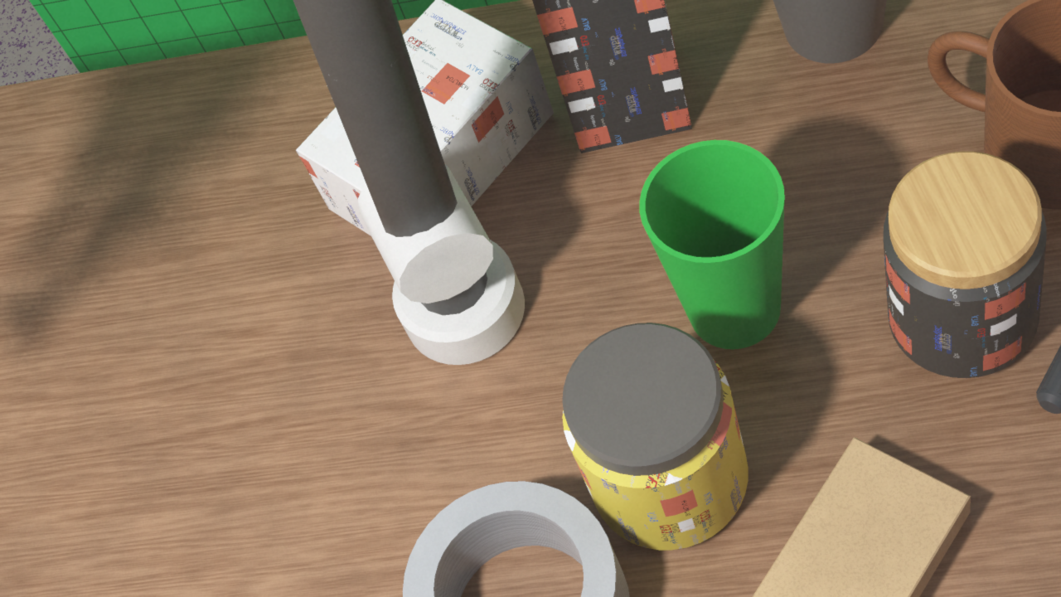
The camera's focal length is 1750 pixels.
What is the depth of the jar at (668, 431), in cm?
84.8
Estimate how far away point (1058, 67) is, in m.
0.975
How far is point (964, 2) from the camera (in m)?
1.042
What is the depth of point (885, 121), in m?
1.011
